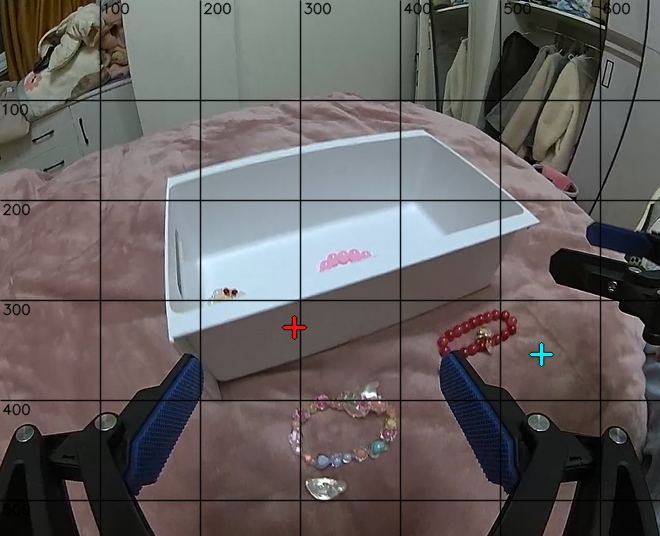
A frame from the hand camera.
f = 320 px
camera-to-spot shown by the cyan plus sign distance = 9.5 inches
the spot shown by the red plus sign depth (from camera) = 8.4 inches
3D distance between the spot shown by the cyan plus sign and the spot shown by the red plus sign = 8.8 inches
